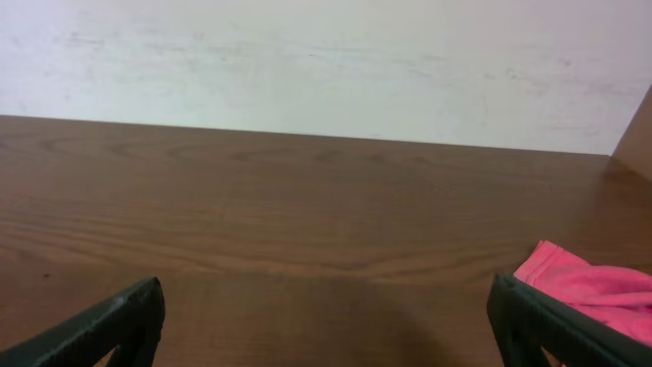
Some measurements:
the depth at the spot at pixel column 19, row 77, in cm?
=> 56.9 cm.
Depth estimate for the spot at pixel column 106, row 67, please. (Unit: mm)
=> 555 mm.
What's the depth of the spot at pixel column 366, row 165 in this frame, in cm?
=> 52.2 cm.
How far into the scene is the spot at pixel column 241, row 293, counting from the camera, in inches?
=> 11.7 in.
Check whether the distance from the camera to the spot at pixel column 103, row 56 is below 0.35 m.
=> No.
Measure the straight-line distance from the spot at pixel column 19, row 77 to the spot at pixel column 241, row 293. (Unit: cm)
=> 59.8 cm.
